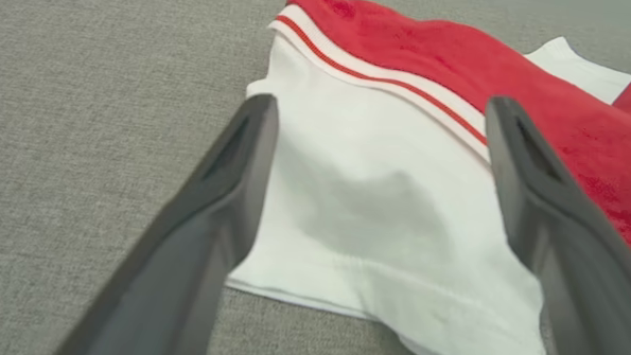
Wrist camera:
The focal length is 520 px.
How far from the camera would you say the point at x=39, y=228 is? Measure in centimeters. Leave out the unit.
19.0
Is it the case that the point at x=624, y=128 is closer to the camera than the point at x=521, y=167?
no
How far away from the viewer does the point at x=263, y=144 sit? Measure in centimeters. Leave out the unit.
9.5
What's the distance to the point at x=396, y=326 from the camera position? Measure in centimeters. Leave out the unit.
17.4
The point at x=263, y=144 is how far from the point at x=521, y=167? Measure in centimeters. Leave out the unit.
4.5
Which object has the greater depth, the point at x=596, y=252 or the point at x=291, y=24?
point at x=291, y=24
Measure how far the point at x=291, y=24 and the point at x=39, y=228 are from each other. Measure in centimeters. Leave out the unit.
12.0
